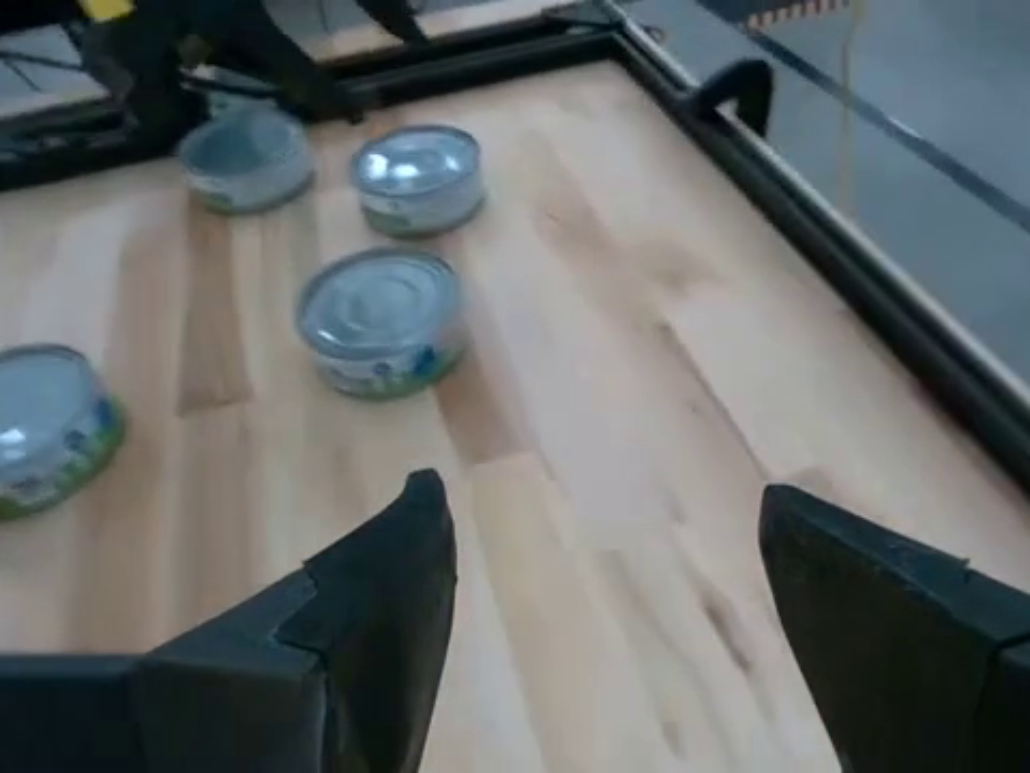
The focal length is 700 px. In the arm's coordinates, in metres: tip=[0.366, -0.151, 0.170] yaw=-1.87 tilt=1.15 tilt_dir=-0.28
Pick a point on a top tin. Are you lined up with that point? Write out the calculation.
Top tin: pixel (5, 406)
Where the gripper would land if lowered straight down: below the image
Offset right in the image ≈ -0.279 m
Offset up in the image ≈ 0.166 m
Image right, in the arm's axes = (cos(yaw), sin(yaw)) = (cos(-1.87), sin(-1.87)) = (-0.295, -0.956)
Image up, in the arm's axes = (-sin(yaw), cos(yaw)) = (0.956, -0.295)
Move = offset right × image right + offset up × image up = -0.279 × (-0.295, -0.956) + 0.166 × (0.956, -0.295) = (0.241, 0.218) m
New position = tip + move = (0.366, -0.151) + (0.241, 0.218) = (0.607, 0.067) m
Length of the move = √(0.241² + 0.218²) = 0.325 m
Lined up (within 0.02 m)? 0.325 ≥ 0.02, so no
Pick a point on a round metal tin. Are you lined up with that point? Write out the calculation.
Round metal tin: pixel (380, 325)
Where the gripper would land if lowered straight down: below the image
Offset right in the image ≈ -0.103 m
Offset up in the image ≈ 0.208 m
Image right, in the arm's axes = (cos(yaw), sin(yaw)) = (cos(-1.87), sin(-1.87)) = (-0.295, -0.956)
Image up, in the arm's axes = (-sin(yaw), cos(yaw)) = (0.956, -0.295)
Move = offset right × image right + offset up × image up = -0.103 × (-0.295, -0.956) + 0.208 × (0.956, -0.295) = (0.229, 0.037) m
New position = tip + move = (0.366, -0.151) + (0.229, 0.037) = (0.595, -0.114) m
Length of the move = √(0.229² + 0.037²) = 0.232 m
Lined up (within 0.02 m)? 0.232 ≥ 0.02, so no
